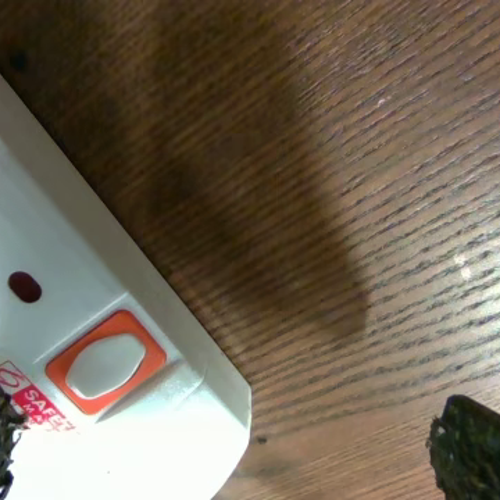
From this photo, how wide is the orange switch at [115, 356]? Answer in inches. ~0.9 inches
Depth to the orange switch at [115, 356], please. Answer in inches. ~3.7 inches
